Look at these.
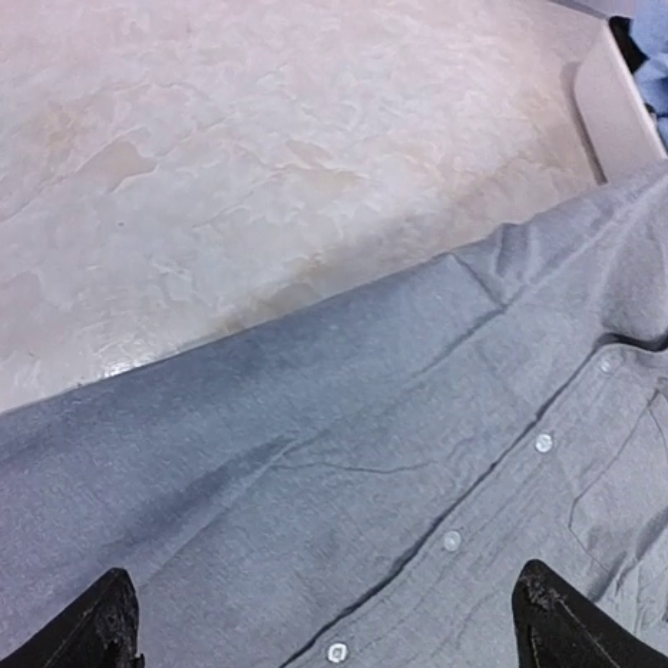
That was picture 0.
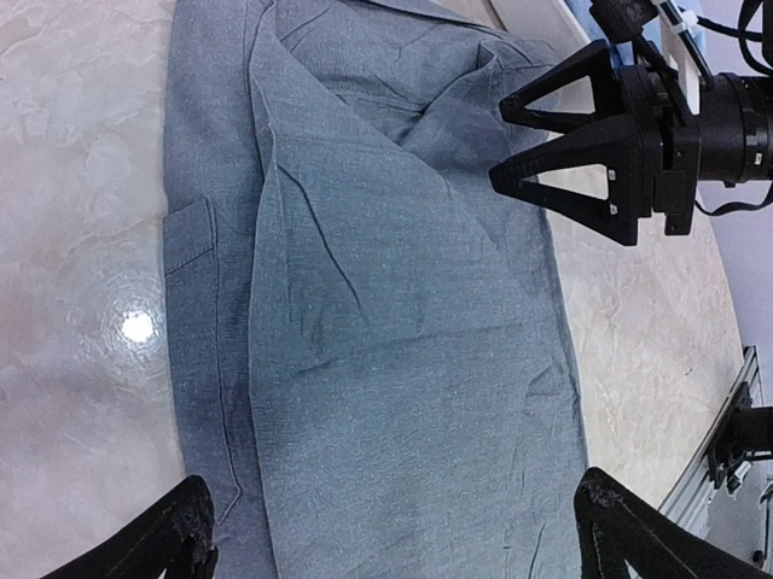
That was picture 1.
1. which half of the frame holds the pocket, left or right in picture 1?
Left
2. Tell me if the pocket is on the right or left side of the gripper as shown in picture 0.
Right
